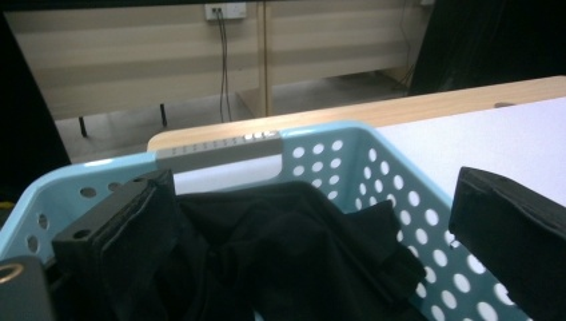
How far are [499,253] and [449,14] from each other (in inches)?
59.94

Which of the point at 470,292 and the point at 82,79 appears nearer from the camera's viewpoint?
the point at 470,292

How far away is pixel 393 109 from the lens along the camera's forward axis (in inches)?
17.90

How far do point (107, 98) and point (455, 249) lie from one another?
1.40m

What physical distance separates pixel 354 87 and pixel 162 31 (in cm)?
131.3

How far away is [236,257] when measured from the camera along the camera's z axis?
0.16m

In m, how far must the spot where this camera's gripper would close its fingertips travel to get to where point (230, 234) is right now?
0.08

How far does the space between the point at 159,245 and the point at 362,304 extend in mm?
121

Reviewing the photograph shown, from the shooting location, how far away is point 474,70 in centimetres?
136.1

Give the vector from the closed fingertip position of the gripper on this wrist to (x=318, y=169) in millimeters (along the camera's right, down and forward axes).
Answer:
(16, -1, 103)

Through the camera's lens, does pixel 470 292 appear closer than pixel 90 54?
Yes

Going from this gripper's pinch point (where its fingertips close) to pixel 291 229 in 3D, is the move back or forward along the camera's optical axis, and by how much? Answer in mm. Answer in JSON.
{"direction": "forward", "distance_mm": 54}

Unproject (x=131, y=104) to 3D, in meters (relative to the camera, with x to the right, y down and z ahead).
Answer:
(-0.670, -0.246, 1.272)

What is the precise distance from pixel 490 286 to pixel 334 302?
73mm

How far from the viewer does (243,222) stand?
18.0cm

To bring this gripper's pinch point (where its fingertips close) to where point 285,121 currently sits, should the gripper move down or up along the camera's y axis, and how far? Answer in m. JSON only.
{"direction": "up", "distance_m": 0.065}

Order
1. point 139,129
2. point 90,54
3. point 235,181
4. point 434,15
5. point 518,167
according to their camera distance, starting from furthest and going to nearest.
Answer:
point 139,129 → point 434,15 → point 90,54 → point 518,167 → point 235,181

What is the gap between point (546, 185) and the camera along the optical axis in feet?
0.93

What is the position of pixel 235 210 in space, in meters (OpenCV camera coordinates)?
(-0.031, 0.032, 0.186)

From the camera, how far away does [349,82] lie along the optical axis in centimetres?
208.0

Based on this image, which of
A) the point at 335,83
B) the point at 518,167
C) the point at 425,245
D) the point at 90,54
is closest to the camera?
the point at 425,245

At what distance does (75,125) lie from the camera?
1600 millimetres

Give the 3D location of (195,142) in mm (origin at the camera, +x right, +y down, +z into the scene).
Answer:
(-114, -24, 376)

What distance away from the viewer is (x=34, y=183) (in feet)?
0.51

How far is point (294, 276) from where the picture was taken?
171 millimetres

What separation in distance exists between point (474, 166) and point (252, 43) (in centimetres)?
119.7

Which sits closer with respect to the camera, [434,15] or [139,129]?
[434,15]
